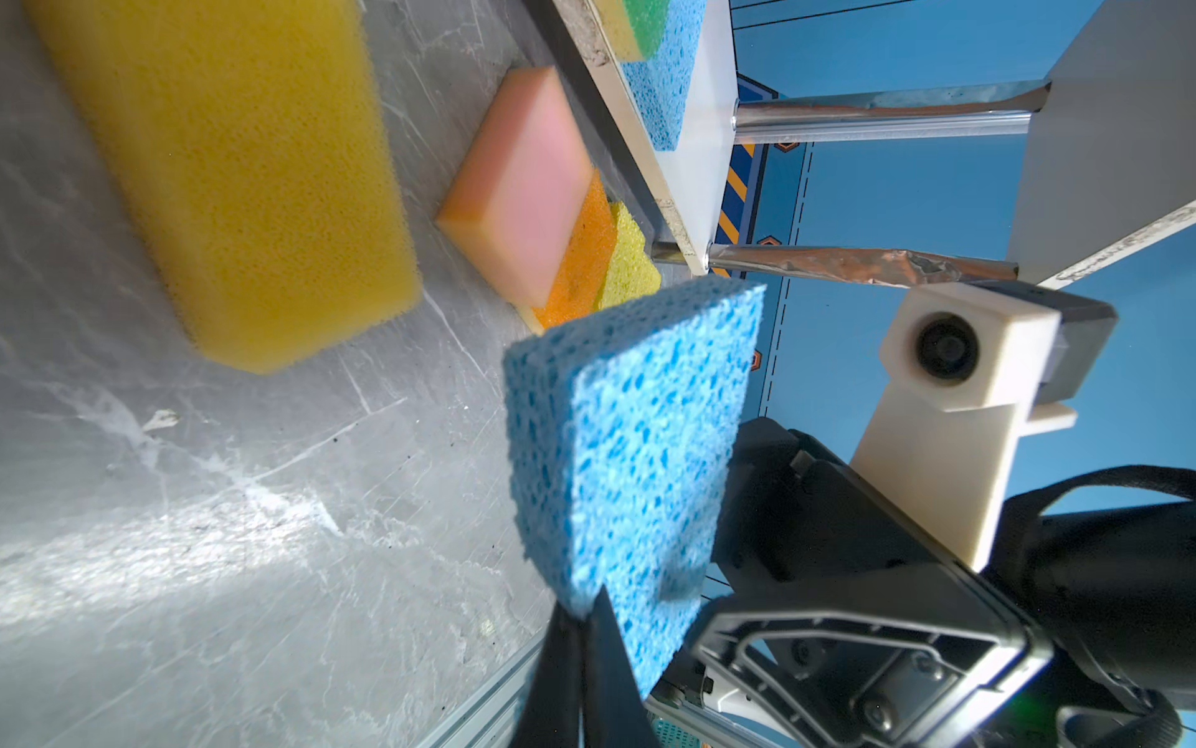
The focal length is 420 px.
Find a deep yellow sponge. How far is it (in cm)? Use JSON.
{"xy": [226, 97], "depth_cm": 10.8}
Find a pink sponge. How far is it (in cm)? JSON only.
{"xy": [512, 204], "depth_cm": 21.1}
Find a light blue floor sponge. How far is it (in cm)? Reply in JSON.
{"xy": [625, 391], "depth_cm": 7.1}
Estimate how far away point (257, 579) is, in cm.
16.0
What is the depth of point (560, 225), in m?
0.254
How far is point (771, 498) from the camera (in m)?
0.187
